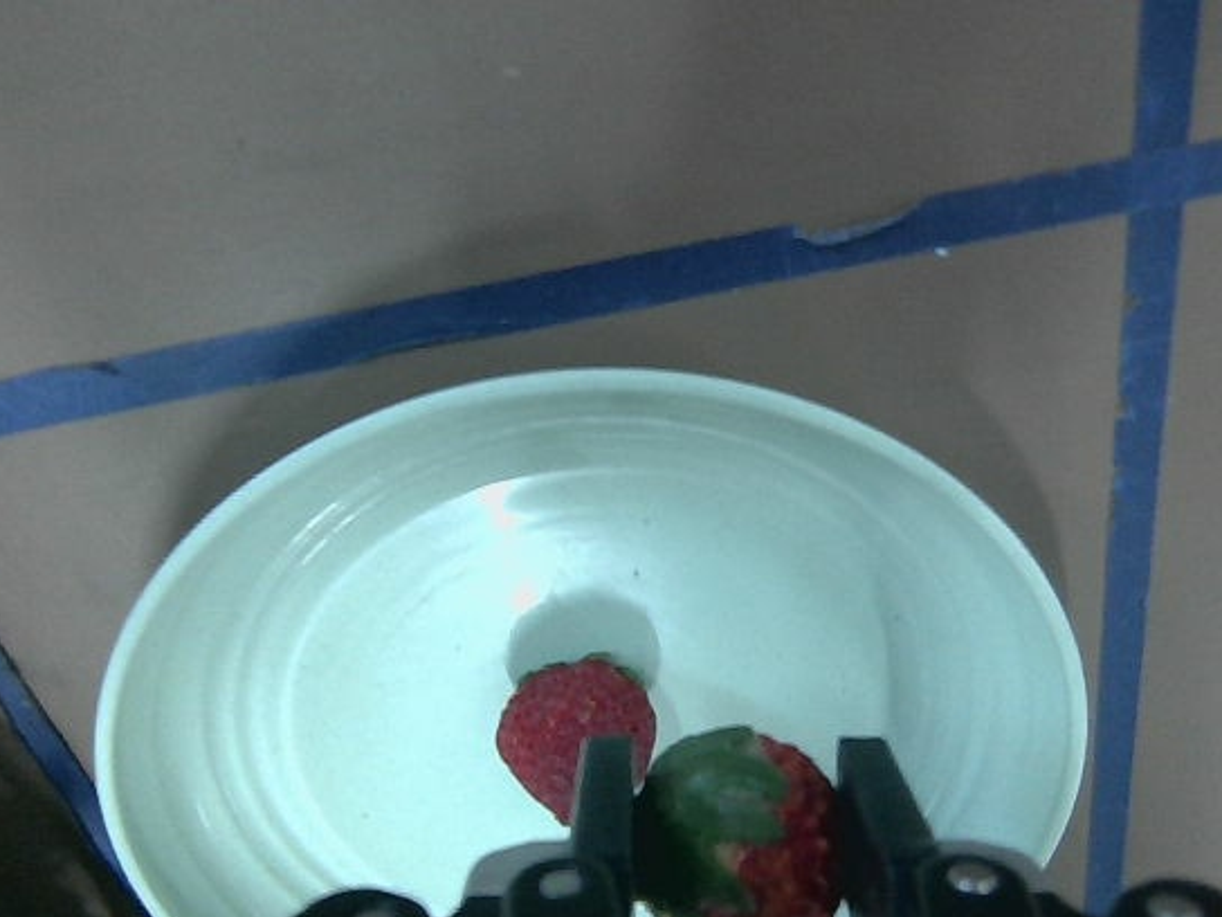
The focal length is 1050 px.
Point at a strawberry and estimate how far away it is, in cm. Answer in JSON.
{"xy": [733, 814], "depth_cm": 14.3}
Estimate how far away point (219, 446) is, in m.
0.191
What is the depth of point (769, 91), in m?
0.166
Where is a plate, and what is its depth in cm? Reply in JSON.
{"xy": [798, 583], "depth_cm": 21.0}
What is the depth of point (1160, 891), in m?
0.106
